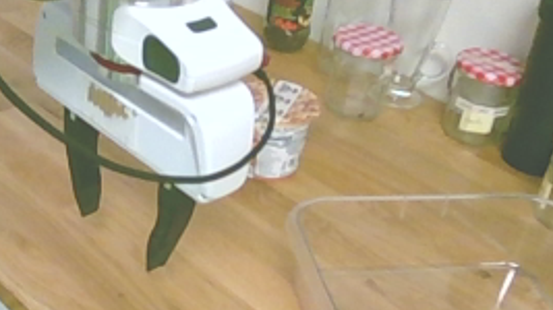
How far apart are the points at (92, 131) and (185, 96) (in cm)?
14.7
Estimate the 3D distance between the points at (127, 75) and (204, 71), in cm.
7.2
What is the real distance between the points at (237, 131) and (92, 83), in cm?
12.4
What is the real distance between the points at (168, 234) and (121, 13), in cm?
17.1
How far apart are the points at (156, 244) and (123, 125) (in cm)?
9.4
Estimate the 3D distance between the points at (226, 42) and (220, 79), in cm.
2.6
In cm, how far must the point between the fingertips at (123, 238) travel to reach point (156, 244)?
5.8
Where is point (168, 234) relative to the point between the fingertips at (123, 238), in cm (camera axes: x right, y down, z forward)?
3.9, -0.3, -5.5
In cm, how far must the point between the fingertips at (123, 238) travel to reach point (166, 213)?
8.4
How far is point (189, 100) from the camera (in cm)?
49.3
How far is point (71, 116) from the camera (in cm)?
62.1
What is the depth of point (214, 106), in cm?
49.6
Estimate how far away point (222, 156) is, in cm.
51.2
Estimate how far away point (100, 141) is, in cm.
63.3
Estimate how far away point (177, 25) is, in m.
0.492
